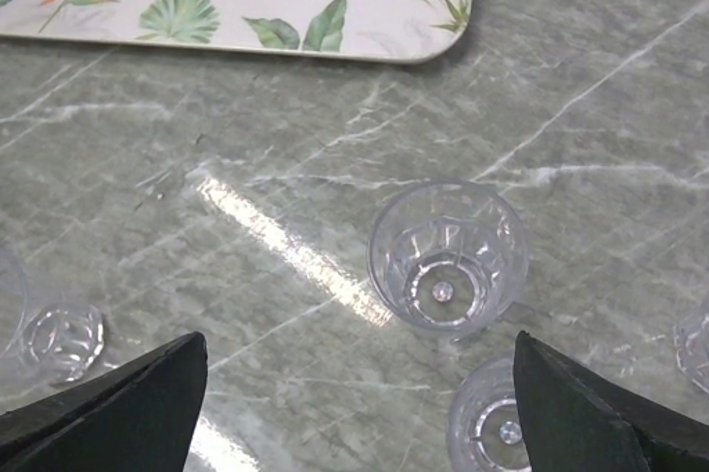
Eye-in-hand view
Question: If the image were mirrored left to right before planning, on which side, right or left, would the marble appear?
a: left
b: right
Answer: a

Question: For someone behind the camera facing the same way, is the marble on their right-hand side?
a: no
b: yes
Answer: b

